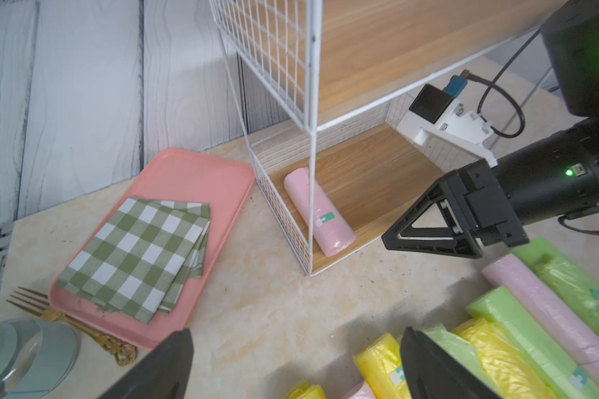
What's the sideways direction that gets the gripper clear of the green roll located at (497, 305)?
left

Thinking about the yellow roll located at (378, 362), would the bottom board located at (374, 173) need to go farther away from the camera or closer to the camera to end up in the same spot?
closer

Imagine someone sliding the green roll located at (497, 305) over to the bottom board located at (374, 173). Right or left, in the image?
left

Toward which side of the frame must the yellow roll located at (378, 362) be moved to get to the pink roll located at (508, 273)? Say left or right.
right

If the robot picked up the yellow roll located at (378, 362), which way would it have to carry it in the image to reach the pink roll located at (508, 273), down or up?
up

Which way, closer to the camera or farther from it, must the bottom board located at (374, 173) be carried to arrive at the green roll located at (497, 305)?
closer

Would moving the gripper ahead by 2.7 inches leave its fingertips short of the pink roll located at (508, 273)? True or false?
true

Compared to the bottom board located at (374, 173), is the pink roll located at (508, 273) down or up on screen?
down

